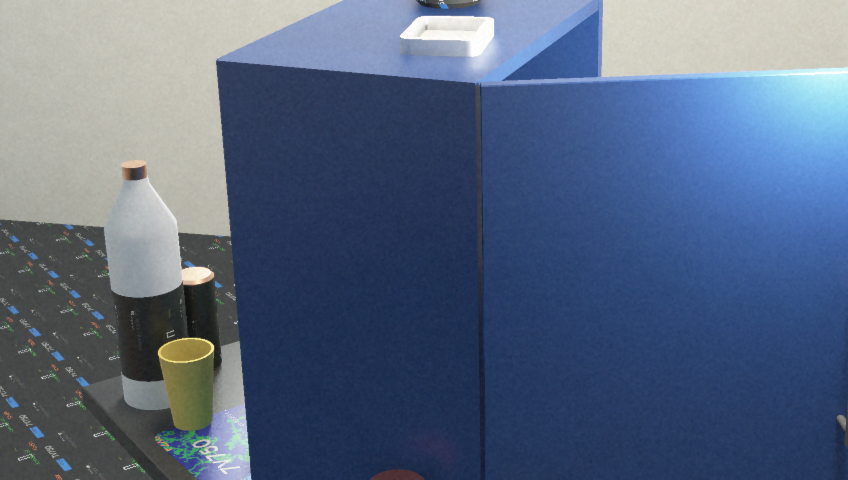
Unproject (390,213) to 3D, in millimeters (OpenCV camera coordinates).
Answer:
(-30, -24, 1240)

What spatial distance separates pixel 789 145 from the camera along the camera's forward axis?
3.894 ft

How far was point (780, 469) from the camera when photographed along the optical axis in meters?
1.30

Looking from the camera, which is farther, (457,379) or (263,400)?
(263,400)

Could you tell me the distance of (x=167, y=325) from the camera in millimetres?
1722

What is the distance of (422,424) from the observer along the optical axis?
4.292ft

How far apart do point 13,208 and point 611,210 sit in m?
3.82

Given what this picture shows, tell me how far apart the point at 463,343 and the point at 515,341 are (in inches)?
1.89

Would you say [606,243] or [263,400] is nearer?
[606,243]

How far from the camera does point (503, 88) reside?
115.7cm

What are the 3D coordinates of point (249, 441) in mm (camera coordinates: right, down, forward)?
(-175, 202, 1401)

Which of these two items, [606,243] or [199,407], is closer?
[606,243]

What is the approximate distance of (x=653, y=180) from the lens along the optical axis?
119.3 centimetres

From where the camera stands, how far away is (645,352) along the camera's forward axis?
1.25 m

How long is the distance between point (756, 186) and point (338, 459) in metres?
0.48

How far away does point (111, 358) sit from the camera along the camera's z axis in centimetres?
371.6

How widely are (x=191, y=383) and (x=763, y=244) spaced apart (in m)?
0.75
